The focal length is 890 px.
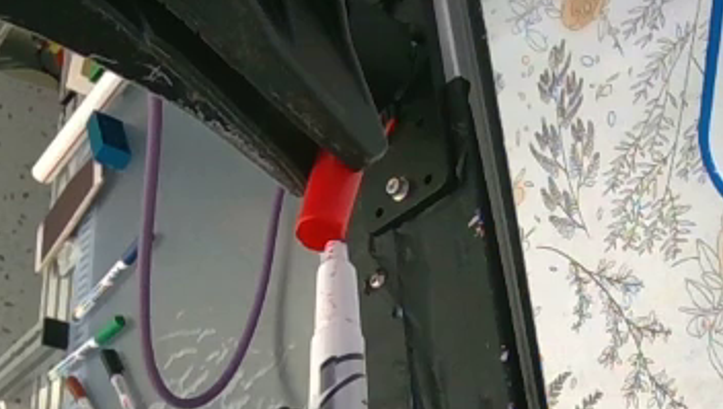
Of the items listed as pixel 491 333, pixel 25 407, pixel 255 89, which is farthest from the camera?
pixel 25 407

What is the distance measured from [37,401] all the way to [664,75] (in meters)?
0.665

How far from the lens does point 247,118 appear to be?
198mm

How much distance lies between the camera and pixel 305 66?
19.3 centimetres

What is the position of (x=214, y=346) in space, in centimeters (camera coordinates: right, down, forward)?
(-10.6, 10.3, 63.2)

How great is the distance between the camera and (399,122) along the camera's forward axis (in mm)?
543

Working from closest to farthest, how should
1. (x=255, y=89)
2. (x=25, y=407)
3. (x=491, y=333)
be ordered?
1. (x=255, y=89)
2. (x=491, y=333)
3. (x=25, y=407)

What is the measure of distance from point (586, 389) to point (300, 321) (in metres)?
0.223

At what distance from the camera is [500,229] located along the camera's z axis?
46.5 centimetres

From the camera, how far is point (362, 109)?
0.210 metres

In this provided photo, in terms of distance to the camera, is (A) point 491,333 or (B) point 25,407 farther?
(B) point 25,407

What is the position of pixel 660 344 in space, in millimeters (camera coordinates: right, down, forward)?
(124, 59, 368)

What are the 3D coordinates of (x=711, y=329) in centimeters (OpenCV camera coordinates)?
(14.0, 5.0, 35.3)

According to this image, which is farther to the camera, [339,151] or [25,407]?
[25,407]

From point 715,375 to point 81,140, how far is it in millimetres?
762

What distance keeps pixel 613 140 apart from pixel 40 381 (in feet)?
2.076

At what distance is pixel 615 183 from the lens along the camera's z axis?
0.414 meters

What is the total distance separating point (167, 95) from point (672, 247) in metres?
0.259

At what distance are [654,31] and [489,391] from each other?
0.609 ft

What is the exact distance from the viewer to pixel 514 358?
424 millimetres

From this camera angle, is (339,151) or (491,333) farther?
(491,333)

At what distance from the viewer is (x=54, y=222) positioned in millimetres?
932

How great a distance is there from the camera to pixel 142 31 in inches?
7.01
